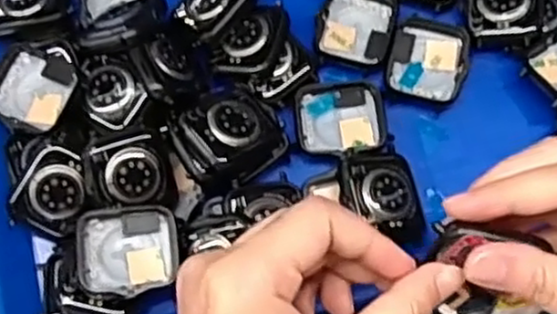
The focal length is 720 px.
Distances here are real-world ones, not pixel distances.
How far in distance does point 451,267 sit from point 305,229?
0.058 m

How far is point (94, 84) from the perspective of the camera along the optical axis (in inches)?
12.94

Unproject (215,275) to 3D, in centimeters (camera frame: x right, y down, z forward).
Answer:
(-2.0, 3.7, 22.8)

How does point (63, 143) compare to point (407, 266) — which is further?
point (63, 143)

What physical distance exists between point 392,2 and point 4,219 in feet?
0.700

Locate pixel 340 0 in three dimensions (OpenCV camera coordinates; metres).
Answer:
(0.032, -0.080, 0.370)

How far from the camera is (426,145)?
1.140ft

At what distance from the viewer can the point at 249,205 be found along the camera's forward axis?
31.9cm

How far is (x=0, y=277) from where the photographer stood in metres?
0.308

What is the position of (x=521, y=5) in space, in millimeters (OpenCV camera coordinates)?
(118, -73, 354)

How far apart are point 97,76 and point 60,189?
2.16 inches

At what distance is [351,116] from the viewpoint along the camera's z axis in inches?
13.87

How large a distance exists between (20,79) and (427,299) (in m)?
0.210

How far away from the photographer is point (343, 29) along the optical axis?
366mm

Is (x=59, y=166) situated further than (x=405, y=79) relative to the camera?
No

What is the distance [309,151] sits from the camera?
1.119ft

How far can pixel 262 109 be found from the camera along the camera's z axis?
33.7cm

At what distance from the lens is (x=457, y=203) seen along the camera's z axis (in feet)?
0.843

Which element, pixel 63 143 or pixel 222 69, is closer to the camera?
pixel 63 143

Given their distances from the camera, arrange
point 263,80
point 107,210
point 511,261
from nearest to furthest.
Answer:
point 511,261, point 107,210, point 263,80

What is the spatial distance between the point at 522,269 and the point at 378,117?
120 mm

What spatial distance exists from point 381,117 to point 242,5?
86 mm

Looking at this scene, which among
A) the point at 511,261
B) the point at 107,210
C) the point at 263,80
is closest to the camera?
the point at 511,261
